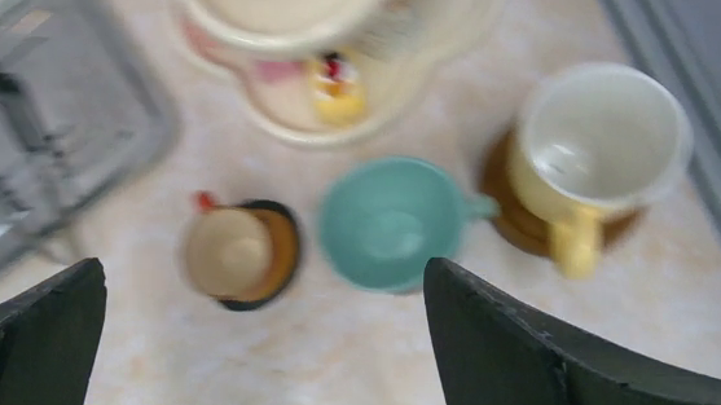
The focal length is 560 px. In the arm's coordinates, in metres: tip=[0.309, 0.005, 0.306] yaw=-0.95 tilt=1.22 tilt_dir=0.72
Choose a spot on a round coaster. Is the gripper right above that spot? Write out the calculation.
Round coaster: pixel (521, 228)
Spot straight below the gripper: (374, 344)
Gap right in the picture ≈ 0.107 m
Gap up in the picture ≈ 0.074 m
Picture right, in the arm's axes = (cos(yaw), sin(yaw)) = (cos(-0.95), sin(-0.95)) = (0.582, -0.813)
Picture up, in the arm's axes = (-sin(yaw), cos(yaw)) = (0.813, 0.582)
Move = gap right × picture right + gap up × picture up = 0.107 × (0.582, -0.813) + 0.074 × (0.813, 0.582) = (0.122, -0.044) m
New position = tip + move = (0.309, 0.005) + (0.122, -0.044) = (0.431, -0.039) m
Distance to move = √(0.122² + (-0.044)²) = 0.130 m
Lined up (within 0.02 m)? 0.130 ≥ 0.02, so no
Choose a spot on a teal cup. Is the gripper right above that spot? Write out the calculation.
Teal cup: pixel (395, 215)
Spot straight below the gripper: (374, 344)
Gap right in the picture ≈ 0.022 m
Gap up in the picture ≈ 0.090 m
Picture right, in the arm's axes = (cos(yaw), sin(yaw)) = (cos(-0.95), sin(-0.95)) = (0.582, -0.813)
Picture up, in the arm's axes = (-sin(yaw), cos(yaw)) = (0.813, 0.582)
Move = gap right × picture right + gap up × picture up = 0.022 × (0.582, -0.813) + 0.090 × (0.813, 0.582) = (0.086, 0.034) m
New position = tip + move = (0.309, 0.005) + (0.086, 0.034) = (0.395, 0.039) m
Distance to move = √(0.086² + 0.034²) = 0.092 m
Lined up (within 0.02 m)? 0.092 ≥ 0.02, so no
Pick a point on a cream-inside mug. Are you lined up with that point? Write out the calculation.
Cream-inside mug: pixel (601, 148)
Spot straight below the gripper: (374, 344)
Gap right in the picture ≈ 0.168 m
Gap up in the picture ≈ 0.128 m
Picture right, in the arm's axes = (cos(yaw), sin(yaw)) = (cos(-0.95), sin(-0.95)) = (0.582, -0.813)
Picture up, in the arm's axes = (-sin(yaw), cos(yaw)) = (0.813, 0.582)
Move = gap right × picture right + gap up × picture up = 0.168 × (0.582, -0.813) + 0.128 × (0.813, 0.582) = (0.202, -0.062) m
New position = tip + move = (0.309, 0.005) + (0.202, -0.062) = (0.511, -0.057) m
Distance to move = √(0.202² + (-0.062)²) = 0.211 m
Lined up (within 0.02 m)? 0.211 ≥ 0.02, so no
